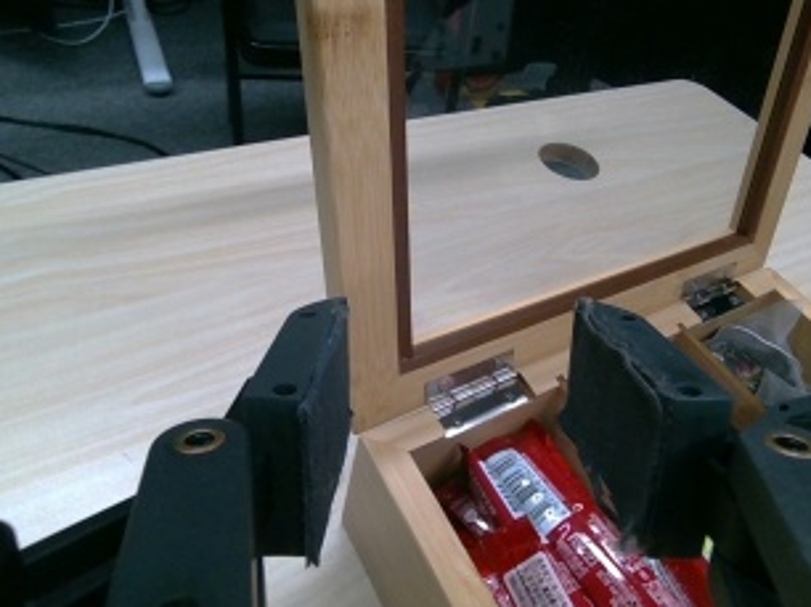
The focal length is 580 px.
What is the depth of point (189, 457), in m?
0.066
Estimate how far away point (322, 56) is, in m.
0.130
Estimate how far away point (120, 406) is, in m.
0.258
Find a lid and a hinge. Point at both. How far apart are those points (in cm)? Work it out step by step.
Lid: pixel (663, 131), depth ≈ 21.6 cm
Hinge: pixel (478, 390), depth ≈ 20.6 cm
Gap across the image ≈ 12.0 cm
Depth gap = 21.6 - 20.6 = 1.0 cm
Straight-line distance = √(gap across the image² + depth gap²) = √(12.0² + 1.0²) = 12.0 cm
